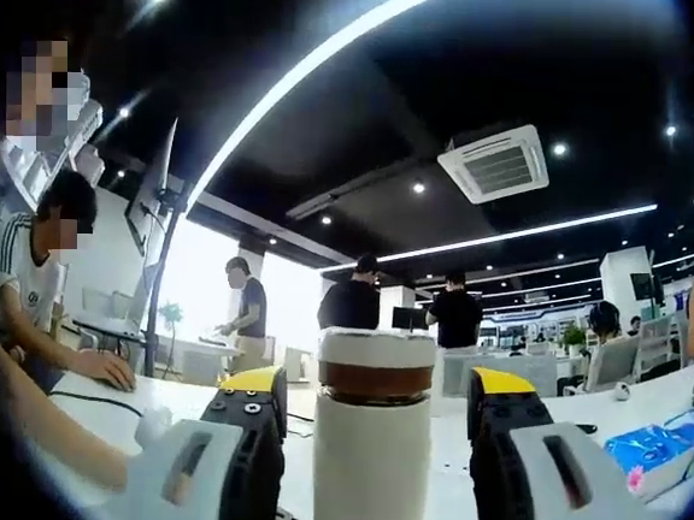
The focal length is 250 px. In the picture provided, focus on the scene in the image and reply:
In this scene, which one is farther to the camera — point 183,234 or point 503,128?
point 183,234

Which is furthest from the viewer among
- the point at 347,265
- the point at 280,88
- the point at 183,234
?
the point at 347,265

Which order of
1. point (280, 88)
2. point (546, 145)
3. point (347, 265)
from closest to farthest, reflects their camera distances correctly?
point (280, 88) < point (546, 145) < point (347, 265)

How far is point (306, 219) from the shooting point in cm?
432.0

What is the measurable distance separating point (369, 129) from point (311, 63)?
114.0 cm

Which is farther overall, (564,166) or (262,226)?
(262,226)

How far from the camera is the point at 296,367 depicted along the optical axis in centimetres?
478.4

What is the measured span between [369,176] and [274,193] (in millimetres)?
1507

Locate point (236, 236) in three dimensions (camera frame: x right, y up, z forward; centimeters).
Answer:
(-225.3, 46.9, 483.1)

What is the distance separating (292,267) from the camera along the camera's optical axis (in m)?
5.70

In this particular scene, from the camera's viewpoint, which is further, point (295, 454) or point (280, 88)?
point (280, 88)

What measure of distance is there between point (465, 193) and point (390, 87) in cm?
145.6

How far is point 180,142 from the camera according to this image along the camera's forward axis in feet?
8.25

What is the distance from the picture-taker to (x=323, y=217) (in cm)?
418.1

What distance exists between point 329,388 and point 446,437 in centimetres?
51.0

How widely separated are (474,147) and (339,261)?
407.8cm

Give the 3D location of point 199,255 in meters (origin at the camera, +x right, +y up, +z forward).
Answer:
(-2.780, 0.072, 4.201)

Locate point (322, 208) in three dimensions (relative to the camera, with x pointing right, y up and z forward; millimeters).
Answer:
(-392, 798, 3919)

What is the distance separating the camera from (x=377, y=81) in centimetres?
180.9

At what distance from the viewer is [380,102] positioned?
2031mm

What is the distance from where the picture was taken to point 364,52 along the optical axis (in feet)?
5.07

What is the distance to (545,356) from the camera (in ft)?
2.68

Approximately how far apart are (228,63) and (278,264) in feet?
14.10
